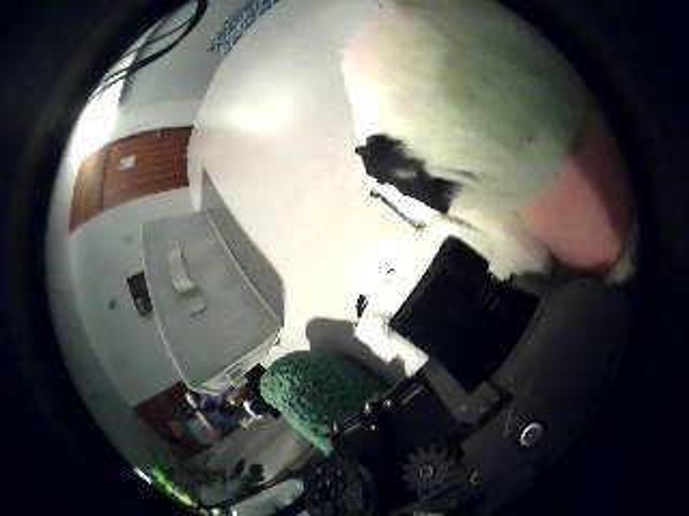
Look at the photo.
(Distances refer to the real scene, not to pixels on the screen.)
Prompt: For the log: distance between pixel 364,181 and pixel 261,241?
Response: Looks like 5.9 inches.

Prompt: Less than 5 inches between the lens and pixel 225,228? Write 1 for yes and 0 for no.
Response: 0

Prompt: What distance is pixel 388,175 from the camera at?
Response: Pixel 388,175 sits about 3.5 inches away.

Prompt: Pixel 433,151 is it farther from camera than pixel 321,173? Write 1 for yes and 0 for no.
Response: 0

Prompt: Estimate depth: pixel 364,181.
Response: I'd estimate 3.8 inches.

